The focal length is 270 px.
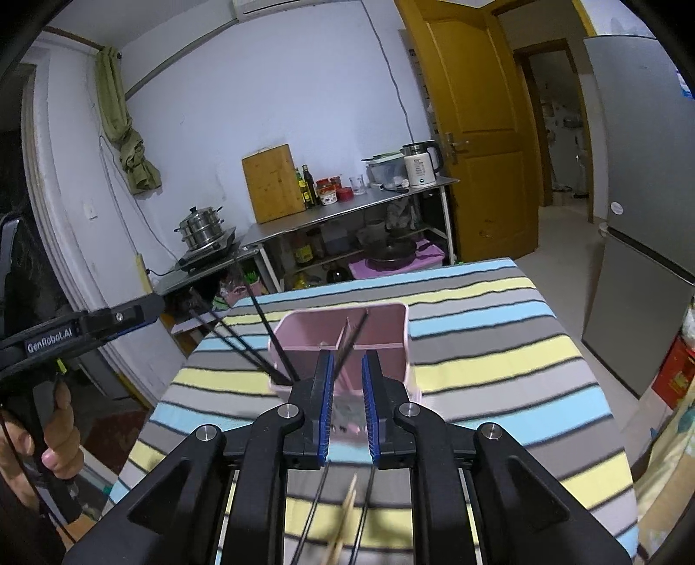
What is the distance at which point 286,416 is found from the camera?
7.4cm

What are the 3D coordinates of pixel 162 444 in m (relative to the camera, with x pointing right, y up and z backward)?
(-0.319, -0.266, -0.325)

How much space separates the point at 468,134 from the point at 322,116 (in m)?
0.897

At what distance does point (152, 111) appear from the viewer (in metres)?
1.097

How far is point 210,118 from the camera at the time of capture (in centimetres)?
125.3

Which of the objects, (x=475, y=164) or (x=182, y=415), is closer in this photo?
(x=182, y=415)

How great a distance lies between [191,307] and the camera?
1.372 meters

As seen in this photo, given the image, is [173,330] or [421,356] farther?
[173,330]

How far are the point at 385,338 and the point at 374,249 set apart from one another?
124.5 centimetres

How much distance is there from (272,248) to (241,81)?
1.126m

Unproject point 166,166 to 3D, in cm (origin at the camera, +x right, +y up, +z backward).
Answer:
(-116.0, 81.2, -130.2)

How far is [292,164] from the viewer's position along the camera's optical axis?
1445 millimetres

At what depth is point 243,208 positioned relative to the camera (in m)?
1.553

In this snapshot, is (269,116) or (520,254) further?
(520,254)

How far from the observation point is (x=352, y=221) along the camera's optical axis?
167.4 cm

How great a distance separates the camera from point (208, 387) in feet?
1.416

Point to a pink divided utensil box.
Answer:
[344,333]

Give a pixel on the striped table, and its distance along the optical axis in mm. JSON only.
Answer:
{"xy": [500, 370], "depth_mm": 303}

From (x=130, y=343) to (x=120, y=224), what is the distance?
671 mm
